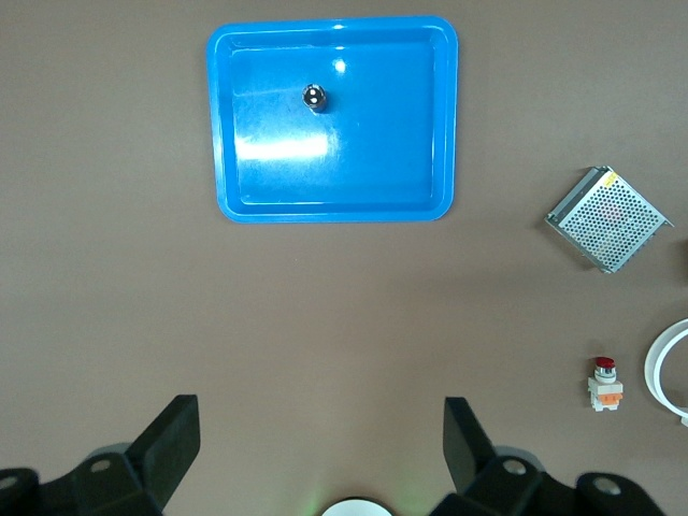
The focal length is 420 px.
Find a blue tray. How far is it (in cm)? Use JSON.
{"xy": [369, 158], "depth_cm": 59.8}
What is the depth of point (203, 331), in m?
0.666
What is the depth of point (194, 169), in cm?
61.2
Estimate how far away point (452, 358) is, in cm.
65.8
